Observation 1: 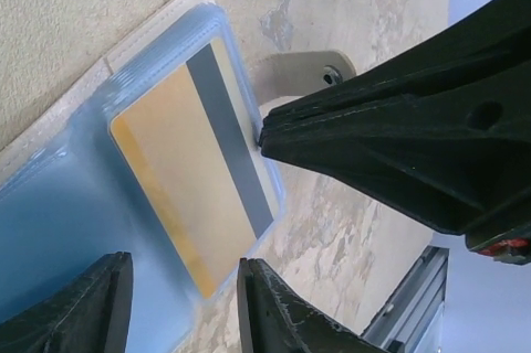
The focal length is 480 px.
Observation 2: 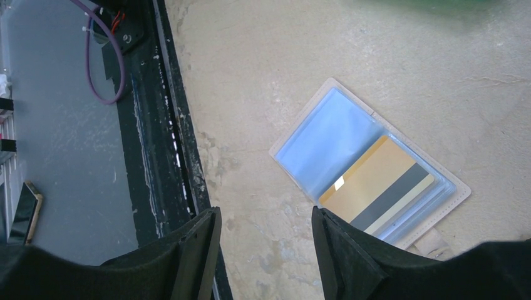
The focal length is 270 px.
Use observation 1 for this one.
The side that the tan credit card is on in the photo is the left.
